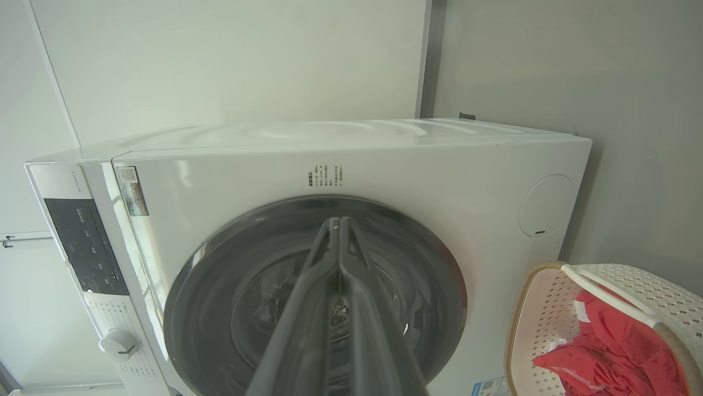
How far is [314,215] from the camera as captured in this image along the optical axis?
38.2 cm

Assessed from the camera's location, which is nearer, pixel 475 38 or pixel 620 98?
pixel 620 98

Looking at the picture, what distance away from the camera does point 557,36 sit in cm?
50.8

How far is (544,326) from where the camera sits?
0.468 meters

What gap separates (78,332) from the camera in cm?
106.3

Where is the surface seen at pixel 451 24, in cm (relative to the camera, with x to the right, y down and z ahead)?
(33.2, -64.8, 88.8)

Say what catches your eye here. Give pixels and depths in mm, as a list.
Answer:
- basket (541, 313): 459 mm

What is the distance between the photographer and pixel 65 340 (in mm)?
1067

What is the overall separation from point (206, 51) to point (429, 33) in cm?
71.0

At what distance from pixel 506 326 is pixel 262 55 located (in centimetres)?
98.3

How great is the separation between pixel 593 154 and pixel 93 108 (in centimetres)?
129.0

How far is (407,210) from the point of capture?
42.2 cm

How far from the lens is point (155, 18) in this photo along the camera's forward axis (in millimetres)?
745

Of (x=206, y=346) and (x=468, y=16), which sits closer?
(x=206, y=346)

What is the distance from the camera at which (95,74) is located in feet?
2.536

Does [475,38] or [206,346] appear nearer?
[206,346]

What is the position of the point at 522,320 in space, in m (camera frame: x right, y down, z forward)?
(0.296, 0.175, 0.466)

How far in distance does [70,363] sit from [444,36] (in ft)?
6.626
